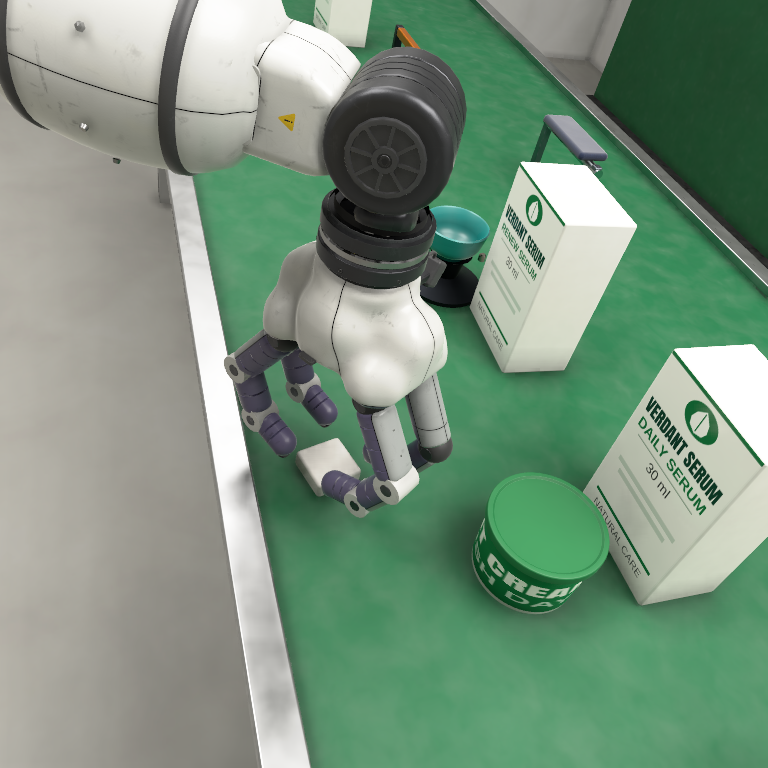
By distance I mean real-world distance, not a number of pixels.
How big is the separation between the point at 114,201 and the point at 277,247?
1.68m

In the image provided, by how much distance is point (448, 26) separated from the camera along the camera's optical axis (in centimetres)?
181.9

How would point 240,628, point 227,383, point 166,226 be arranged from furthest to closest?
point 166,226, point 227,383, point 240,628

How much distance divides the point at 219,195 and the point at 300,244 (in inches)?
6.26

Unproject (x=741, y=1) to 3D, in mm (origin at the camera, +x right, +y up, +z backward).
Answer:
(1490, 1594, -2948)

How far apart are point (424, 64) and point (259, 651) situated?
1.467 feet

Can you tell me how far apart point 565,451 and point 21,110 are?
2.041 feet

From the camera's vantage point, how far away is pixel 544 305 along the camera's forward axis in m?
0.82

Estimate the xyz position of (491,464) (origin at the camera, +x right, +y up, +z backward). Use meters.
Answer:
(0.118, -0.088, -0.775)

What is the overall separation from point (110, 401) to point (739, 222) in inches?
104.24

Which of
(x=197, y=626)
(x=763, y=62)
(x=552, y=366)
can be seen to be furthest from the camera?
(x=763, y=62)

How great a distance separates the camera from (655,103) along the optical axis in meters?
3.46

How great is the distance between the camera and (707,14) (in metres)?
3.12

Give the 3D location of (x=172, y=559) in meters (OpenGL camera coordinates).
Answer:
(-0.454, -0.376, -1.517)

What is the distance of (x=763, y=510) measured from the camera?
1.943 feet

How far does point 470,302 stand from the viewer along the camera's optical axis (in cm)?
97.2

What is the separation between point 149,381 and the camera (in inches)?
73.38

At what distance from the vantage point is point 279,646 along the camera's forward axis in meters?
0.57

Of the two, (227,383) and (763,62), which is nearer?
(227,383)

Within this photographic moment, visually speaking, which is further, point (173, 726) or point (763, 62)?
point (763, 62)

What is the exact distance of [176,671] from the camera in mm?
1355

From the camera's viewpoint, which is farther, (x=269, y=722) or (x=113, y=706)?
(x=113, y=706)

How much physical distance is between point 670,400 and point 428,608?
28.3 centimetres
